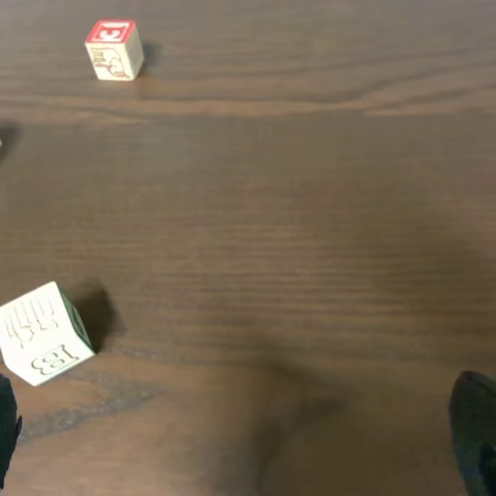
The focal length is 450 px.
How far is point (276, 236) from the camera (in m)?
0.242
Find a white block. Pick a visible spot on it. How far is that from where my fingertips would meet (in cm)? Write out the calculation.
Where the fingertips would meet: at (225, 410), depth ≈ 9.5 cm
White block: at (115, 48), depth ≈ 31.1 cm
Ahead = object depth − fingertip depth = 31.1 − 9.5 = 21.6 cm
Right of the fingertips ≈ -7.7 cm
Down from the fingertips ≈ -17.2 cm
Total distance = √(ahead² + right² + down²) = √(21.6² + (-7.7)² + (-17.2)²) = 28.7 cm
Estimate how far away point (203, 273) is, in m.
0.233
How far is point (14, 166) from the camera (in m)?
0.292
